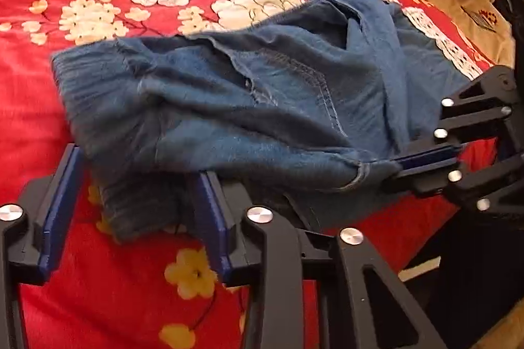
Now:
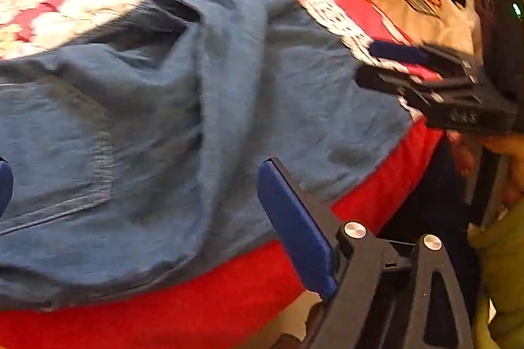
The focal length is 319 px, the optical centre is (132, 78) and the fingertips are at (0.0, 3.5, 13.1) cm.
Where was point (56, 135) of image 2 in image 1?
[290, 95]
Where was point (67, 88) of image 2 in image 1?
[285, 58]
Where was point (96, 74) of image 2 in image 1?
[312, 48]
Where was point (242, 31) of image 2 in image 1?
[382, 28]
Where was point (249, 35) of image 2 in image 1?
[386, 32]
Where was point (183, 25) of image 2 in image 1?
[345, 19]
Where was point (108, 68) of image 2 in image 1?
[316, 46]
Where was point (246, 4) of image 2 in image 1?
[377, 8]
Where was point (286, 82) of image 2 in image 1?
[412, 71]
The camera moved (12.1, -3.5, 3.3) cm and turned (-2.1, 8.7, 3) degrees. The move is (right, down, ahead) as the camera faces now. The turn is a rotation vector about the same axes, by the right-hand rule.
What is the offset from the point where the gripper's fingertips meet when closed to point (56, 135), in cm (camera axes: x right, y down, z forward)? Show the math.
Match in image 1: (290, 95)
Lens distortion: too large to triangulate
Depth by eye ≈ 18.1 cm
Right of the camera = (x − centre x) × depth ÷ focal length = (56 − 132) × 18.1 ÷ 319 = -4.3 cm
Down from the camera = (y − centre y) × depth ÷ focal length = (135 − 78) × 18.1 ÷ 319 = 3.2 cm
From the fingertips = (right, down, depth) − fingertips = (-4.3, 3.2, 18.1) − (0.0, 3.5, 13.1) = (-4.3, -0.3, 5.0) cm
If I closed now, would that point be between the fingertips? no
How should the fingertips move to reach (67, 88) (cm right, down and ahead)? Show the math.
Match in image 1: (285, 58)
Lens distortion: too large to triangulate
Depth by eye ≈ 20.6 cm
Right of the camera = (x − centre x) × depth ÷ focal length = (67 − 132) × 20.6 ÷ 319 = -4.2 cm
Down from the camera = (y − centre y) × depth ÷ focal length = (88 − 78) × 20.6 ÷ 319 = 0.6 cm
From the fingertips = (right, down, depth) − fingertips = (-4.2, 0.6, 20.6) − (0.0, 3.5, 13.1) = (-4.2, -2.9, 7.5) cm
If I closed now, would that point be between the fingertips? no
